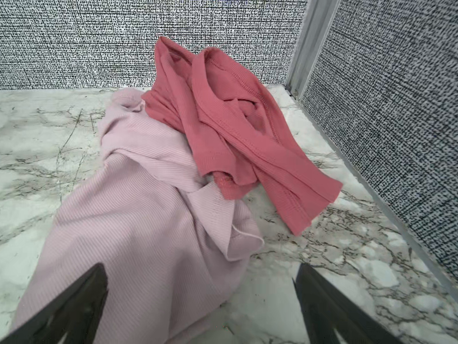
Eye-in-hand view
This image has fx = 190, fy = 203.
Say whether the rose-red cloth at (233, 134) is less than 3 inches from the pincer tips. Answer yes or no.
no
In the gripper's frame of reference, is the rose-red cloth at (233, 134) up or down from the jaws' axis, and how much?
up 1.3 inches
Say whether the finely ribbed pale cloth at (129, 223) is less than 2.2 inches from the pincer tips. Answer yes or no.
no
